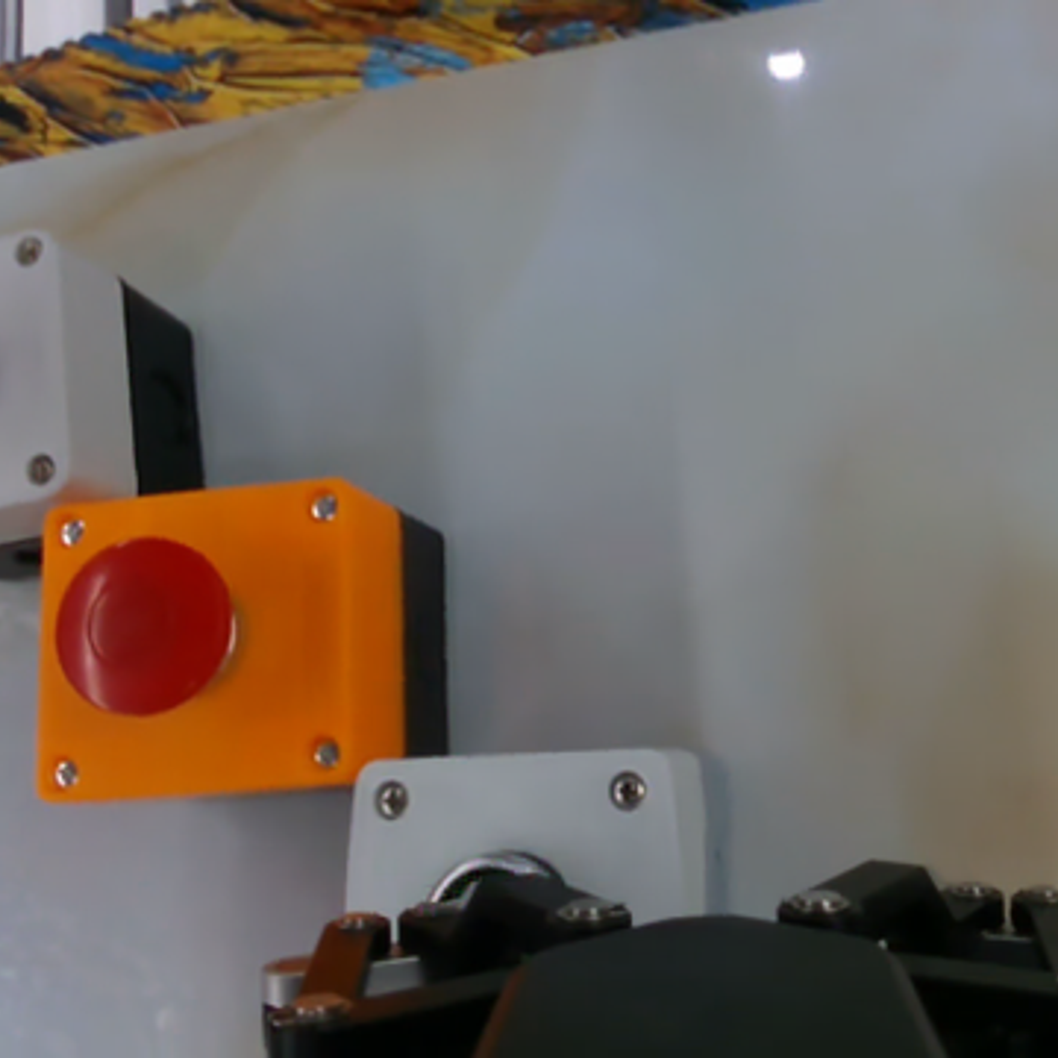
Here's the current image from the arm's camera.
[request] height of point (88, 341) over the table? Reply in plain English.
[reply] Relative to the table, the height of point (88, 341) is 2.3in.
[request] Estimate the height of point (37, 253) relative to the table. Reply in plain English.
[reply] Relative to the table, the height of point (37, 253) is 2.5in.
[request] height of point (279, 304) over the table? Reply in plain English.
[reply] Point (279, 304) is 0.0in above the table.
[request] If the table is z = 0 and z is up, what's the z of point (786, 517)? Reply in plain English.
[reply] Relative to the table, the height of point (786, 517) is 0.0in.
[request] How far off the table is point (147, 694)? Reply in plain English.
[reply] Point (147, 694) is 3.4in above the table.
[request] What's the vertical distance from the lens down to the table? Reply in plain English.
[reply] The camera is 13.9in above the table.
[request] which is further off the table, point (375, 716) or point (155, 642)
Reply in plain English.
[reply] The one that's higher is point (155, 642).
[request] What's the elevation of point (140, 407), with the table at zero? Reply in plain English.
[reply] Measured up from the table, point (140, 407) is at 1.4in.
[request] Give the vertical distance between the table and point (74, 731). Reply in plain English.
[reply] Measured up from the table, point (74, 731) is at 2.7in.
